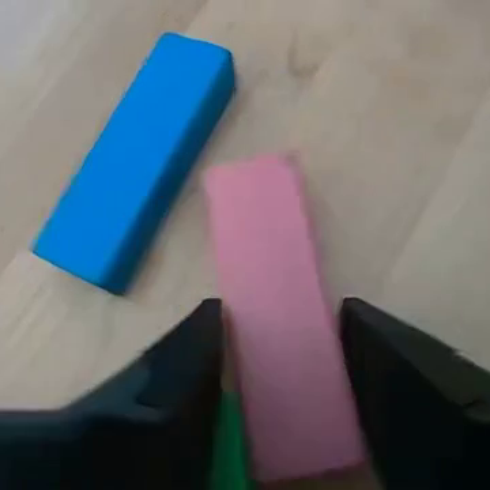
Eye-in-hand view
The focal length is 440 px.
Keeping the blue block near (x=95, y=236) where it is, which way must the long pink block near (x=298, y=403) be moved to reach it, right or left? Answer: left
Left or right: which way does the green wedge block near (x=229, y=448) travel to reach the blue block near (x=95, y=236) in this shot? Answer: left
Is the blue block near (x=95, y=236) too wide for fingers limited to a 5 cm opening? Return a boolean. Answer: False
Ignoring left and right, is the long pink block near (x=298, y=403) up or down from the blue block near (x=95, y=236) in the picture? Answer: down
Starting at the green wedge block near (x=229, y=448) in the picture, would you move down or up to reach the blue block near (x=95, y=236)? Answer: up
